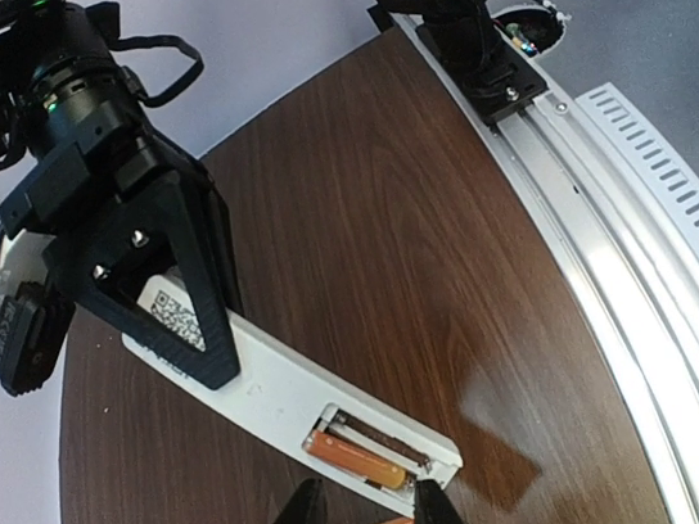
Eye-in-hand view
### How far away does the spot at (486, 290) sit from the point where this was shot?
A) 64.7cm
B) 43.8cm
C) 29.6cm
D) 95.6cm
C) 29.6cm

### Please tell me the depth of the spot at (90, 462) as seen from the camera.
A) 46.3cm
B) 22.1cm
A) 46.3cm

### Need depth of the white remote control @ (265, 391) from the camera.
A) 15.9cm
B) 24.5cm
A) 15.9cm

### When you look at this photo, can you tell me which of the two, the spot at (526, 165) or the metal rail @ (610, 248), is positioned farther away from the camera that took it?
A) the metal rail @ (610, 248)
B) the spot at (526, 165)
B) the spot at (526, 165)

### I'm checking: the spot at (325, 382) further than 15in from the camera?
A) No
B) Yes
A) No

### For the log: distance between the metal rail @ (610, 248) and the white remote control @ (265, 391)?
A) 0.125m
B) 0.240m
B) 0.240m

